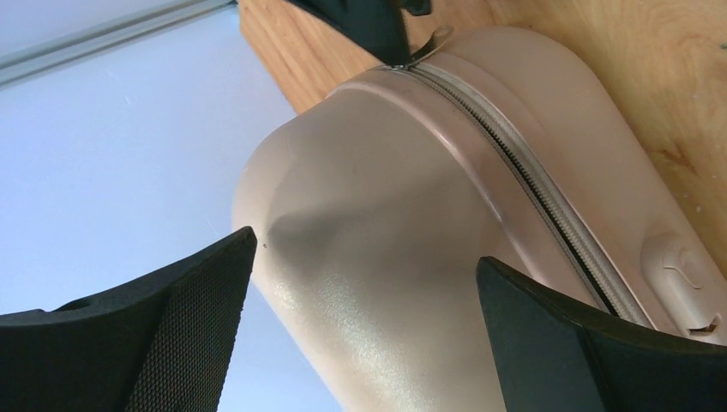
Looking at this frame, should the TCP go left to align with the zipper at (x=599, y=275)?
No.
